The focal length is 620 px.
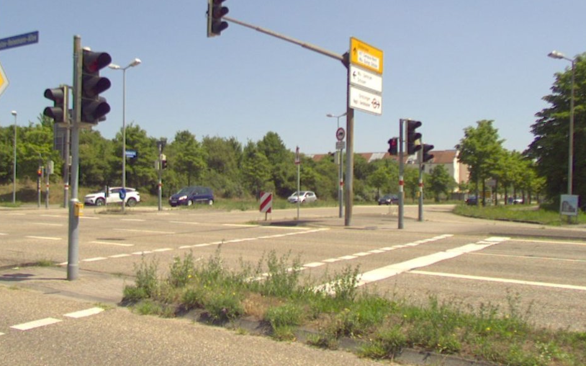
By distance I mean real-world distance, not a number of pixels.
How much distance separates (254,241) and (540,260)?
6.88 m

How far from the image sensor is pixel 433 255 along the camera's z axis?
13.4m

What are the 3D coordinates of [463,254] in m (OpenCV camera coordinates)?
(3.53, 1.46, 13.76)

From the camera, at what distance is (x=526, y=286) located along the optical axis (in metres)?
9.44

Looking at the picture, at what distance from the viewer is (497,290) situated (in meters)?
9.23

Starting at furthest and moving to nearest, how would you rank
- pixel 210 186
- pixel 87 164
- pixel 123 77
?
pixel 210 186
pixel 87 164
pixel 123 77

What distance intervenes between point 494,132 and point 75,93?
5296 centimetres

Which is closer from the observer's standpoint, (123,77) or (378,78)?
(378,78)

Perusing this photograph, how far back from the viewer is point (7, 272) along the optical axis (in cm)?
1025

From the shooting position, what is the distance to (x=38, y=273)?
10077 millimetres

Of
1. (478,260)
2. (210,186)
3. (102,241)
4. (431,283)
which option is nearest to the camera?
(431,283)

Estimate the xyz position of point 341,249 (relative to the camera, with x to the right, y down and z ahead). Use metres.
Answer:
(1.05, 1.48, 14.59)

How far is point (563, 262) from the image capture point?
40.9 ft

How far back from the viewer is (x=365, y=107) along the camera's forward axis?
2225cm

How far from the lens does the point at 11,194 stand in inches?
2262

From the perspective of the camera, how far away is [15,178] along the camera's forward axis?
54.3m

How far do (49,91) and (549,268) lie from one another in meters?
8.81

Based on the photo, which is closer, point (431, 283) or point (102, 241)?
point (431, 283)

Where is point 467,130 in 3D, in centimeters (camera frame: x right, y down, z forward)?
(1231, -371, 4692)

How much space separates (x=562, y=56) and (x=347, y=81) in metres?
12.4

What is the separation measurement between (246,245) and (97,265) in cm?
481

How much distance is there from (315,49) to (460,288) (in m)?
12.3

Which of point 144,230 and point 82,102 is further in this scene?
point 144,230
